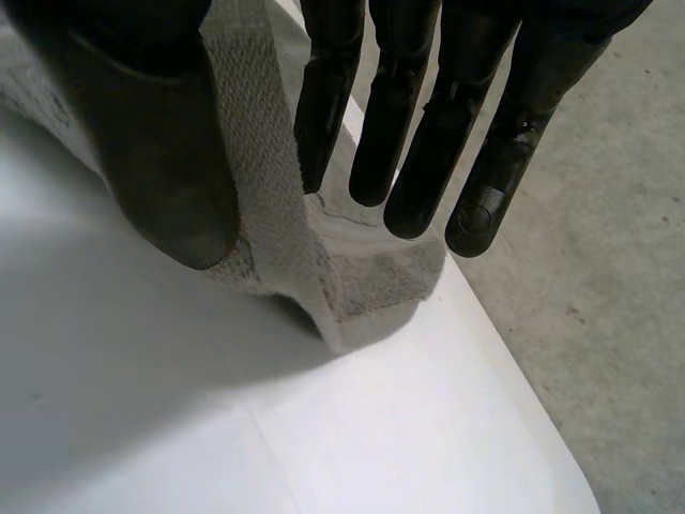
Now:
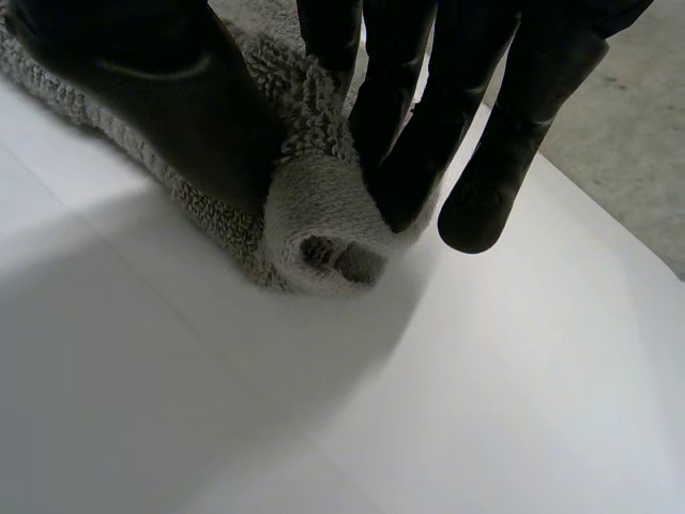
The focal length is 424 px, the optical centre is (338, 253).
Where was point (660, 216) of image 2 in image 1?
[590, 436]
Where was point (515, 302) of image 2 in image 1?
[470, 497]
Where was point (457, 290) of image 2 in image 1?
[434, 477]
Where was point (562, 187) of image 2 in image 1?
[518, 386]
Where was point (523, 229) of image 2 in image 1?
[485, 427]
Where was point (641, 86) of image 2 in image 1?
[597, 325]
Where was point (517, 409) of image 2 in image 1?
out of view
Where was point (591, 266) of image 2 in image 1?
[528, 472]
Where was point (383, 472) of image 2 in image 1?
out of view
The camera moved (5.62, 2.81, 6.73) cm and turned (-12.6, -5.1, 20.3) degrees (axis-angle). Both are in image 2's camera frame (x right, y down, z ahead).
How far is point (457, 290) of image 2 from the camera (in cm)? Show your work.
Same point in image 1: (434, 477)
Lens distortion: small
Corrected for the turn = (434, 477) rotated by (12.6, 5.1, -20.3) degrees = (518, 325)
Disparity in x = 518 - 457 = 61 px
Pixels from centre = 518 - 338 = 180 px
Depth = (focal length · move right - pixels from centre · move ahead) / disparity = (424 · 5.62 - 180 · 6.73) / 61 = (2382.88 - 1211.4) / 61 = 1171.48 / 61 = 19.2 cm
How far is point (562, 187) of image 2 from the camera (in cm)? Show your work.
Same point in image 1: (518, 386)
Lens distortion: small
Corrected for the turn = (518, 386) rotated by (12.6, 5.1, -20.3) degrees = (578, 217)
Disparity in y = 217 - 187 = 30 px
Pixels from centre = 217 - 253 = -36 px
Depth = (focal length · move down - pixels from centre · move ahead) / disparity = (424 · 2.81 - (-36) · 6.73) / 30 = (1191.44 - (-242.28)) / 30 = 1433.72 / 30 = 47.8 cm
